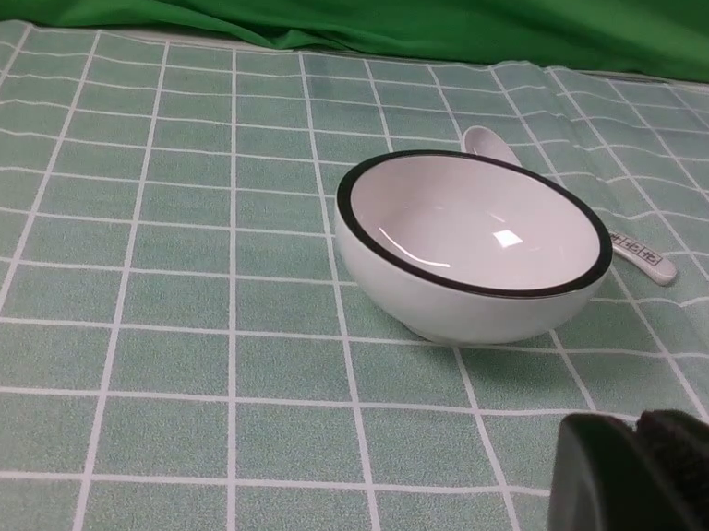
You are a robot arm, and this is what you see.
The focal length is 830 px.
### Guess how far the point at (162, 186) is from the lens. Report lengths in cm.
~42.0 cm

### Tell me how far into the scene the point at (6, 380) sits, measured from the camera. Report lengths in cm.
~29.6 cm

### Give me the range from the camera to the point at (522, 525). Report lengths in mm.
~287 mm

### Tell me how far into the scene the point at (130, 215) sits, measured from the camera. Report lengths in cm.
~39.6 cm

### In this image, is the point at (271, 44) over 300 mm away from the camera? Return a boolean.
true

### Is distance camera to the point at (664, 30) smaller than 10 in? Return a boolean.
false

